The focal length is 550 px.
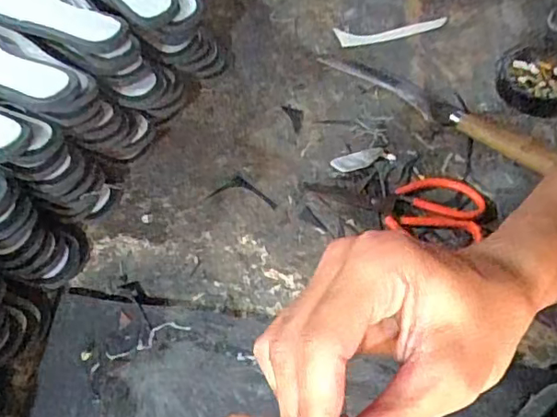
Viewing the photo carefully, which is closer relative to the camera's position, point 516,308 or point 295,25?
point 516,308

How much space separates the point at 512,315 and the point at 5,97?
536mm

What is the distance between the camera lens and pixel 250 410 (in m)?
0.542

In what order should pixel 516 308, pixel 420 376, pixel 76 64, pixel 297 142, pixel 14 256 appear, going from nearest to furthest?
pixel 420 376 → pixel 516 308 → pixel 14 256 → pixel 76 64 → pixel 297 142

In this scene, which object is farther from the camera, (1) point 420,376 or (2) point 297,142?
(2) point 297,142

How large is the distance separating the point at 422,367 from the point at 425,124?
565 mm

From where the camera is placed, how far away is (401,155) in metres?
0.713

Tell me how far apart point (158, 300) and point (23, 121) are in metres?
0.245

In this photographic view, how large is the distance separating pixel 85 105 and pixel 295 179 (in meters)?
0.270

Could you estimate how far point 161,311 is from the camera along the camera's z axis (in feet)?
1.949

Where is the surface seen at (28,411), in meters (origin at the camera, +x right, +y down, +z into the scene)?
(-0.264, 0.214, 0.544)

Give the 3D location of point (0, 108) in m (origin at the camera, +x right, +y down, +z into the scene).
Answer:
(-0.311, -0.112, 0.588)

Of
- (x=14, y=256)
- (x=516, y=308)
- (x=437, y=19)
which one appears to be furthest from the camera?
(x=437, y=19)

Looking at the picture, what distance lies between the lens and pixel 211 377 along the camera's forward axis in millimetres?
554

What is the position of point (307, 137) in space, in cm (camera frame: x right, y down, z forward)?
(3.5, -9.3, 73.8)

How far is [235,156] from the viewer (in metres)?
0.723

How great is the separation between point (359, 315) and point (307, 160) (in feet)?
1.701

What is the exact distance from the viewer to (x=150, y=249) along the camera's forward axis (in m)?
0.649

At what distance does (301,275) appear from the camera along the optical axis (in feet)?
2.059

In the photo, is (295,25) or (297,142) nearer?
(297,142)

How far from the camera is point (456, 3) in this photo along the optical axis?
888 mm

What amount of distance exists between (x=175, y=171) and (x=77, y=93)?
173 mm

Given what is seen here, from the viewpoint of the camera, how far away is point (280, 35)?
0.860m
